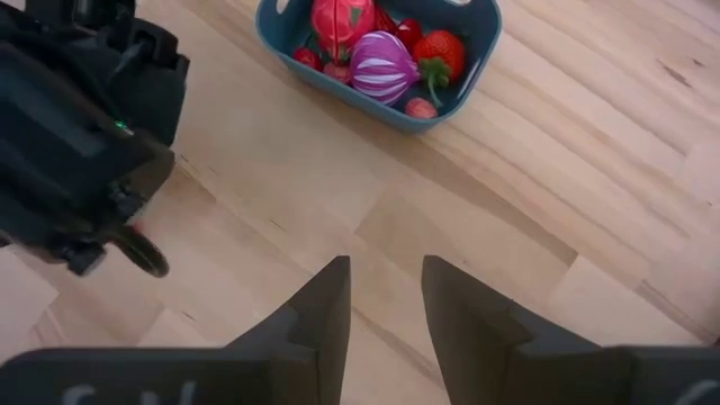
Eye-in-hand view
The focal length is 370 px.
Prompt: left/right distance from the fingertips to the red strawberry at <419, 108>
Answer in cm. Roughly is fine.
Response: right by 4 centimeters

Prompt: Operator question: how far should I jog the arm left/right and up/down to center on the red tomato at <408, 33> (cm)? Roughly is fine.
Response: right by 3 centimeters, then up by 8 centimeters

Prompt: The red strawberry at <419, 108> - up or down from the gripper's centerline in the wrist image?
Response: up

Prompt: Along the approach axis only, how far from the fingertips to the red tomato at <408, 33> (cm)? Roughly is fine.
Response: 22 centimeters

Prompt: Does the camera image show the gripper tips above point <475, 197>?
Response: no

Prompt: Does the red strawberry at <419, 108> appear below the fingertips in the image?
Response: no

